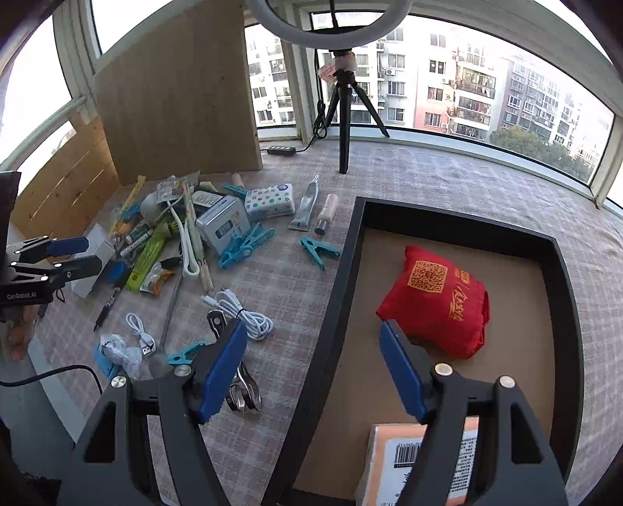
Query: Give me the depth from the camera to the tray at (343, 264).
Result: 0.235 meters
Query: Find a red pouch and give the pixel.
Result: (436, 303)
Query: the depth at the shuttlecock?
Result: I can't find the shuttlecock in this picture.
